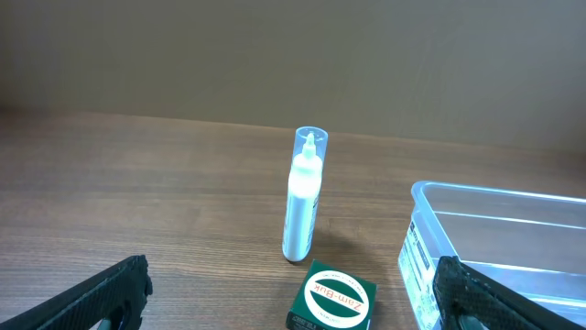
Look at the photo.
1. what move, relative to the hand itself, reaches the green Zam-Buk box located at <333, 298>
To get to the green Zam-Buk box located at <333, 298>: 0.035 m right, 0.144 m down and 0.110 m forward.
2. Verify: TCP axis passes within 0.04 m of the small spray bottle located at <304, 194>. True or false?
false
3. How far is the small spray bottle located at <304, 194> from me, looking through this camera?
0.270 m from the camera.
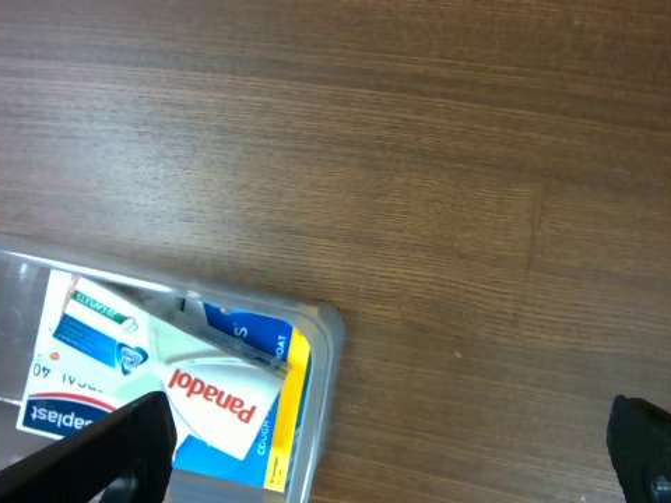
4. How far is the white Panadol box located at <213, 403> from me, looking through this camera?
0.235 m from the camera.
